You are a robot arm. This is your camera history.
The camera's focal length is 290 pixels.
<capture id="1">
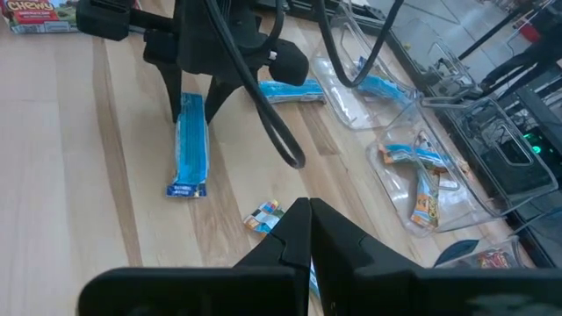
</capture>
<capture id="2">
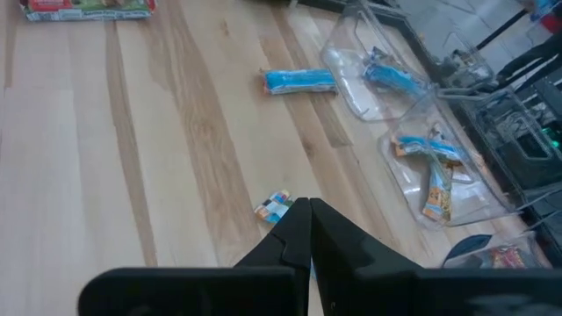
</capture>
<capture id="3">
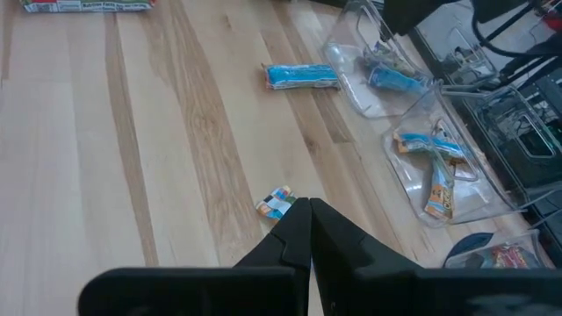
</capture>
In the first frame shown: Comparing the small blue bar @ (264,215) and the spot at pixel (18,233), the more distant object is the small blue bar @ (264,215).
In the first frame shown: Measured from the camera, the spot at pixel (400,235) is 365 mm away.
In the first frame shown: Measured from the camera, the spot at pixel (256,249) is 67 mm away.
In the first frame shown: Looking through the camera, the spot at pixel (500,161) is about 508 mm away.
